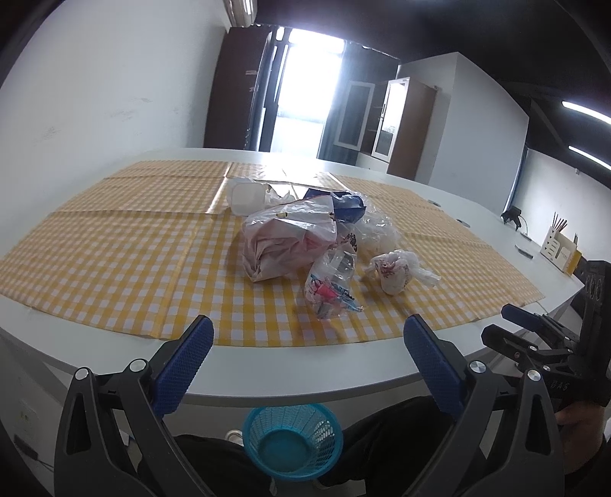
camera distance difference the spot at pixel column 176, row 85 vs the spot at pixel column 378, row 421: 61.4 cm
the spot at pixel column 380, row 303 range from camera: 26.9 cm
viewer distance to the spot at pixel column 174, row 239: 29.9 cm
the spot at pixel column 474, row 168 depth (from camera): 222.4 cm
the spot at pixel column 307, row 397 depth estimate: 15.8 cm
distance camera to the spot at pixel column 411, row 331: 10.5 cm
